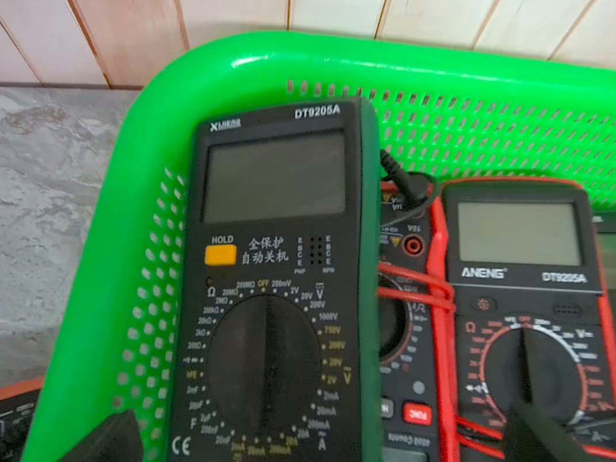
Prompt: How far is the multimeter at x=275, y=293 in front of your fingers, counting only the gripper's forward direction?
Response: About 2.1in.

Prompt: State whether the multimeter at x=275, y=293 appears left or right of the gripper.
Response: Left.

